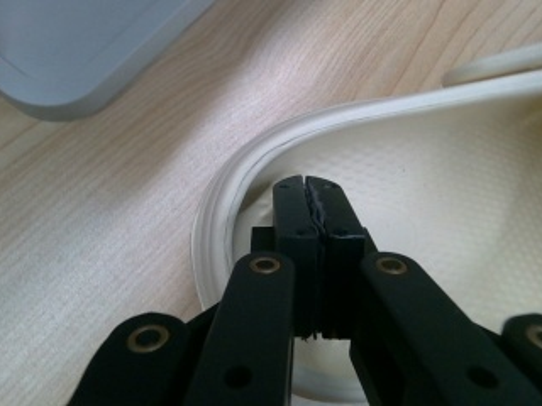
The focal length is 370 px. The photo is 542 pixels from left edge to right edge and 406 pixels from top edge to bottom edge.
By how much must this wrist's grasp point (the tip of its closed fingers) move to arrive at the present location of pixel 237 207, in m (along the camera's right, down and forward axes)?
(-0.020, -0.001, 0.010)

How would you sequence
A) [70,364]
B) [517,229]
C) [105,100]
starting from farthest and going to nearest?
1. [517,229]
2. [105,100]
3. [70,364]

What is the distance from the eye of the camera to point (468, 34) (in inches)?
7.21

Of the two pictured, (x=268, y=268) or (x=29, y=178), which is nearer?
(x=268, y=268)

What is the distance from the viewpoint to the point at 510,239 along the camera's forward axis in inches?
6.17

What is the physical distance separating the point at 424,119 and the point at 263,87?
6.6 centimetres

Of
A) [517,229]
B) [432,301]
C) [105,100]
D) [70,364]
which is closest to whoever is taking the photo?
[432,301]

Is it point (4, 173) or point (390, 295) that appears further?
point (4, 173)

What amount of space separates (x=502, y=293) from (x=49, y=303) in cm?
16.9

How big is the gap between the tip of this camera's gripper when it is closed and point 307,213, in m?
0.020

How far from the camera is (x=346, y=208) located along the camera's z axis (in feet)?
0.303

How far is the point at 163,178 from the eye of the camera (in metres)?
0.138

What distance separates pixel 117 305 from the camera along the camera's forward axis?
0.409 ft

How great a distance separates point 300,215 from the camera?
0.298ft

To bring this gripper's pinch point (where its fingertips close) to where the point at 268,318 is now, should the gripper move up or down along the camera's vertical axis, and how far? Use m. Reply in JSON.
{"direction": "down", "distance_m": 0.017}

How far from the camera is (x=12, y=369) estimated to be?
11.4 cm

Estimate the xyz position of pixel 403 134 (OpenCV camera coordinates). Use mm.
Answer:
(52, -27, 145)

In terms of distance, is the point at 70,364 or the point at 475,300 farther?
the point at 475,300

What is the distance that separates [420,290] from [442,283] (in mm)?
87

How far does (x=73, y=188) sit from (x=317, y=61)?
11.3 centimetres

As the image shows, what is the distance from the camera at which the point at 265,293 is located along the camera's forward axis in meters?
0.067

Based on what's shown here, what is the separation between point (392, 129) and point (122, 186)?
104mm

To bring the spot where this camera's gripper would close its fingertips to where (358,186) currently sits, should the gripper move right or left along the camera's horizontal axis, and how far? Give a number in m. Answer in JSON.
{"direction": "right", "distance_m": 0.025}

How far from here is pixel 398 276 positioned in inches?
2.82

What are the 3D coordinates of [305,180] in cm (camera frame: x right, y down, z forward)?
(1.1, -0.7, 11.6)

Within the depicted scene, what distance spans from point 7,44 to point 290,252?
0.128 metres

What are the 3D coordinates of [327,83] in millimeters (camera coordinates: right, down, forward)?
(25, -52, 161)
